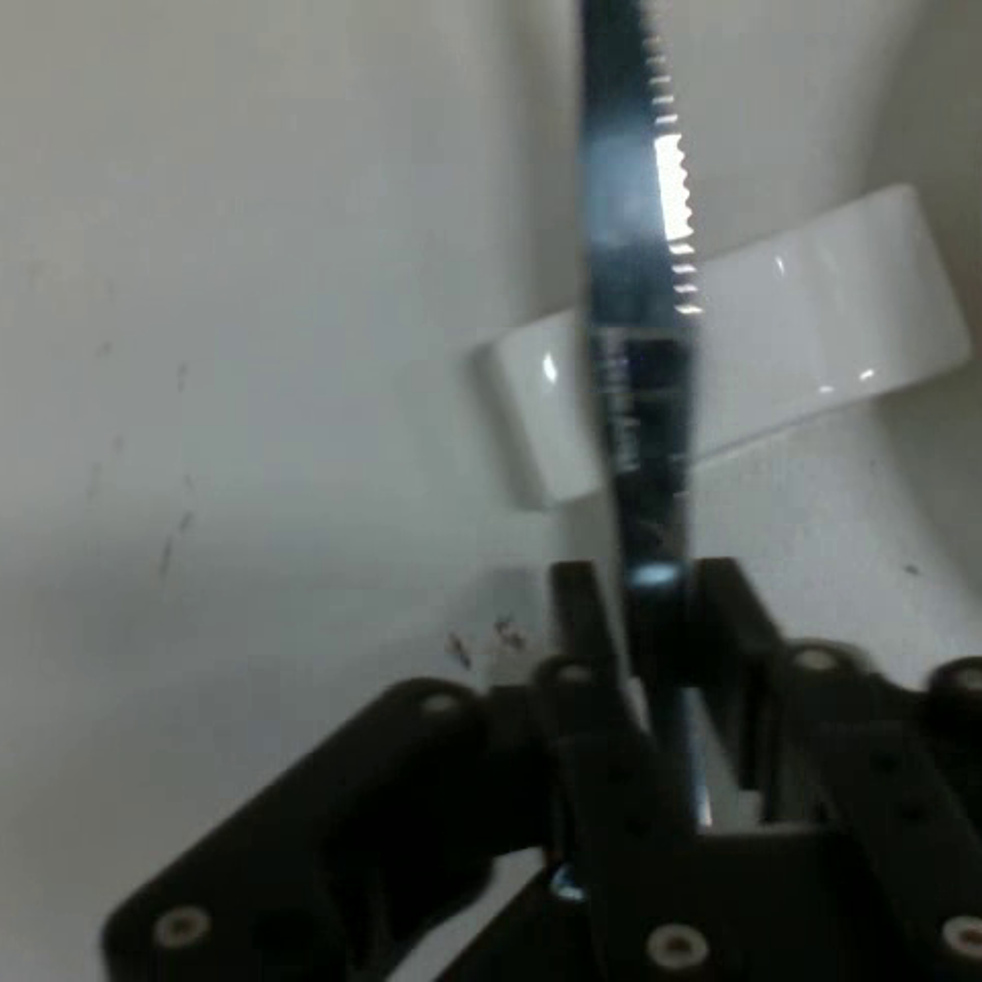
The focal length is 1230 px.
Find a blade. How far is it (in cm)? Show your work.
Pixel: (645, 311)
Opposite edges: (594, 371), (692, 367)
Size in pixels = sqrt((692 - 594)^2 + (371 - 367)^2) = 98 px
True size ≈ 1.5 cm
Depth = focal length * true size / size in pixels = 1230 * 1.5 / 98 = 18.8 cm
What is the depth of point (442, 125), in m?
0.22
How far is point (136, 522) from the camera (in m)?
0.23
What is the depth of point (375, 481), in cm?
22.1
